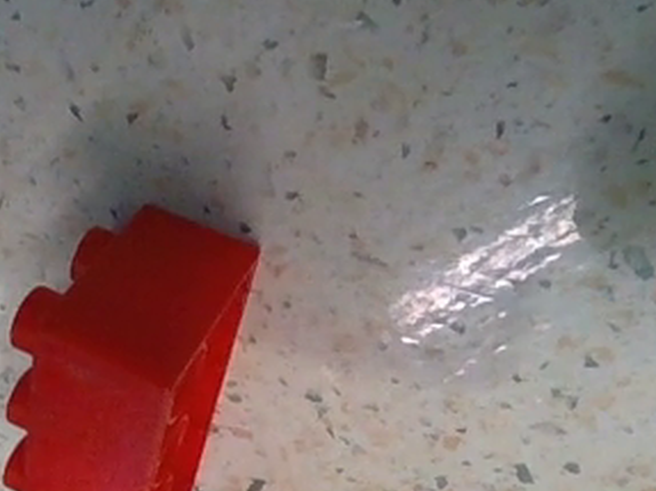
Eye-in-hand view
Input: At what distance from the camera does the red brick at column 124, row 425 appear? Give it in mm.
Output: Somewhere near 112 mm.
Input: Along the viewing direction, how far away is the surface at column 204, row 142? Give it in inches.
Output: Approximately 4.8 in.
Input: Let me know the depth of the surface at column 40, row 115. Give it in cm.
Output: Looks like 12.9 cm.
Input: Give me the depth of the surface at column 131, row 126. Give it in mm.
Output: It's about 125 mm away.
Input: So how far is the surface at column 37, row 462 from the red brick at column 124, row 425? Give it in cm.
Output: The distance is about 1.9 cm.
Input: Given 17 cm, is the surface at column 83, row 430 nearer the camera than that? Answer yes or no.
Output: Yes
